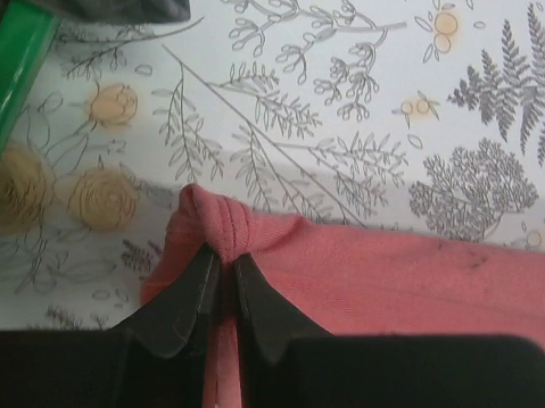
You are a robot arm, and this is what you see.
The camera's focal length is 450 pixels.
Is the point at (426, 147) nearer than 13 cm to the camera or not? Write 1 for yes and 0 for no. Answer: 0
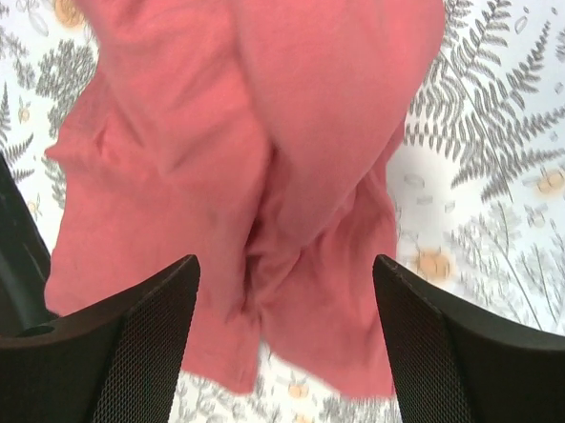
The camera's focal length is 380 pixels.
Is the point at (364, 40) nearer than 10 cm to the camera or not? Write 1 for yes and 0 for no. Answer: 0
